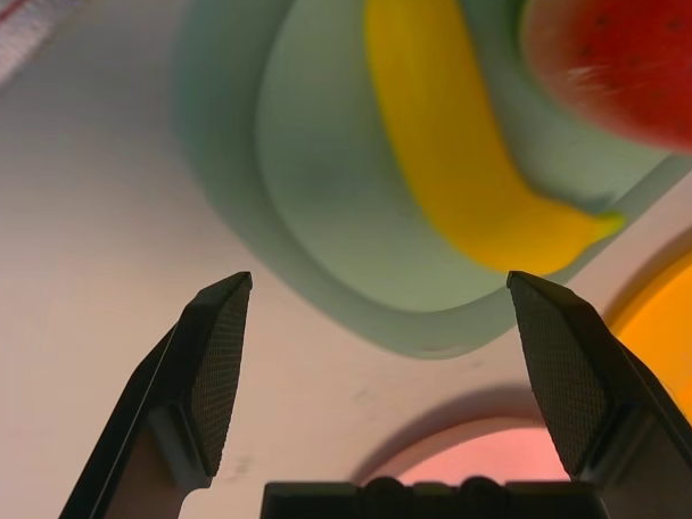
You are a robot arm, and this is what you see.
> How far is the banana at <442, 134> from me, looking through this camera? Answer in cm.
18.1 centimeters
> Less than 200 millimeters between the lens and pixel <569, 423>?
yes
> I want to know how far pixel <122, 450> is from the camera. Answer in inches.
2.7 inches
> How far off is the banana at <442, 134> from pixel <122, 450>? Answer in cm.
15.6 centimeters
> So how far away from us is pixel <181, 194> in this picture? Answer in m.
0.171 meters
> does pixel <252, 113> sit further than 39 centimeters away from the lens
no
